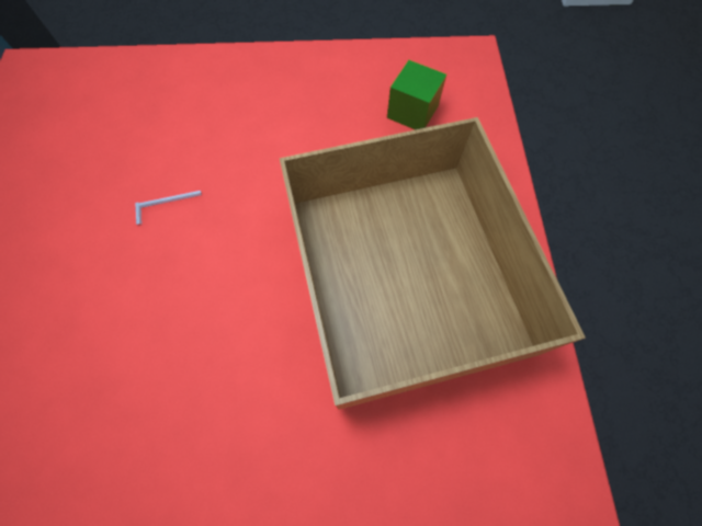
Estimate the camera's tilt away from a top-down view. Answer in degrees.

About 23°.

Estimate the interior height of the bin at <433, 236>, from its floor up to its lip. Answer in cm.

About 8.0 centimetres.

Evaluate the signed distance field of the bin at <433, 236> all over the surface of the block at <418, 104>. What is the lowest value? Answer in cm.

About 6.0 centimetres.

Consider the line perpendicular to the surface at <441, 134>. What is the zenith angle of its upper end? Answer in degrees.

About 89°.

